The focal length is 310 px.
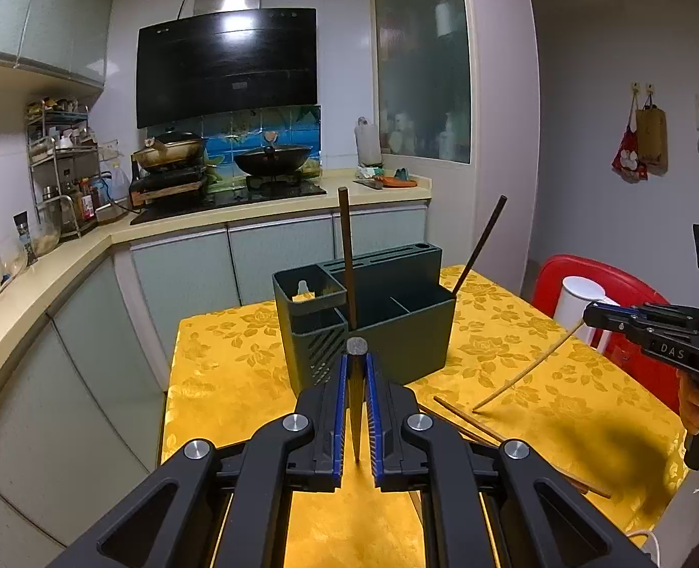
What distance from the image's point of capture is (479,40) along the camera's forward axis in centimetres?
68.9

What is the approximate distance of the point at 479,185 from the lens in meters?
0.899

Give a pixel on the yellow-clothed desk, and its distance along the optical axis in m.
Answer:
(231,371), 0.430 m

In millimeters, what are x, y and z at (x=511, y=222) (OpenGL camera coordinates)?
(580, 222, -999)

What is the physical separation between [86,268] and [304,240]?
2.442 ft

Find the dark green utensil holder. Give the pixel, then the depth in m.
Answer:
[403,335], 0.357 m

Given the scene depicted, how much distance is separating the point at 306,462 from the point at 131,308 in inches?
47.55

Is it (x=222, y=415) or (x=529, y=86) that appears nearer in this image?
(x=222, y=415)

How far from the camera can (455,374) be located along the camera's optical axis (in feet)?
1.348

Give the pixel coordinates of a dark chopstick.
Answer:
(355, 406)

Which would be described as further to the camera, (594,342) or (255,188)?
(255,188)

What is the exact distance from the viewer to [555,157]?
71.58 inches

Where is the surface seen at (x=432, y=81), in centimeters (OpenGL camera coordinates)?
(31.3, 76.6, -97.9)

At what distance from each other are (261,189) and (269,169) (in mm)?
122

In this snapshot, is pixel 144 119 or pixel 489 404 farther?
pixel 144 119

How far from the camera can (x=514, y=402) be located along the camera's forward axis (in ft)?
1.147

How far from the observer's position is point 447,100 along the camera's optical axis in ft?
3.047

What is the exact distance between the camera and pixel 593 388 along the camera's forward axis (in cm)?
34.2

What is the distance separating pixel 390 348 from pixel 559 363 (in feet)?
0.959

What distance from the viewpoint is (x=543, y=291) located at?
0.881 m
